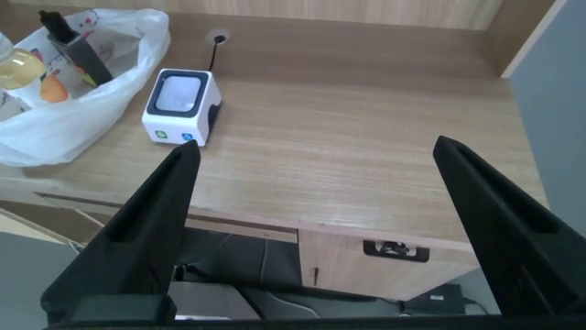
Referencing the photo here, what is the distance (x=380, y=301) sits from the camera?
1.029m

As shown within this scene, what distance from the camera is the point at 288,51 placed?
0.623 m

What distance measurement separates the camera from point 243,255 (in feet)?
3.661

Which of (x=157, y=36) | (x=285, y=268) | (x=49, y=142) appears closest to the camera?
(x=49, y=142)

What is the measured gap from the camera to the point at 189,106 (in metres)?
0.468

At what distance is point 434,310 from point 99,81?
1.128 metres

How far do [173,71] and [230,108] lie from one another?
0.366ft

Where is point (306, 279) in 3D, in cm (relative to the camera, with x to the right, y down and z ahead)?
(3.9, 32.6, 84.6)

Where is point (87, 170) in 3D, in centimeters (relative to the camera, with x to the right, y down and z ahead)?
(-33.3, 1.0, 48.3)

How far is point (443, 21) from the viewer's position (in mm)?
635

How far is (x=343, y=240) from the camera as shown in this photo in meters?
0.513

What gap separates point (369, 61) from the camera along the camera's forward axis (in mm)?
600

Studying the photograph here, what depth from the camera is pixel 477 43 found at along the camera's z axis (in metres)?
0.620

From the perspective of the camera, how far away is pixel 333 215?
1.410 ft

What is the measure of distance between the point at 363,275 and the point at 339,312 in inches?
15.75

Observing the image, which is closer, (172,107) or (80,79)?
(172,107)

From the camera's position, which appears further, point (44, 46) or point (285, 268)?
point (285, 268)

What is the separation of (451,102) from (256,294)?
2.840 feet

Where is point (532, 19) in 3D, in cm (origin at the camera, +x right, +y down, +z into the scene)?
(39.4, -23.6, 48.8)

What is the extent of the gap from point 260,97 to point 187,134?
0.155 meters

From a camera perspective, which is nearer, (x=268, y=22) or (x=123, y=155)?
(x=123, y=155)

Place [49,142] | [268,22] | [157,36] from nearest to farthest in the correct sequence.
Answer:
1. [49,142]
2. [157,36]
3. [268,22]

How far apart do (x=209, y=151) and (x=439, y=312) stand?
3.050 ft
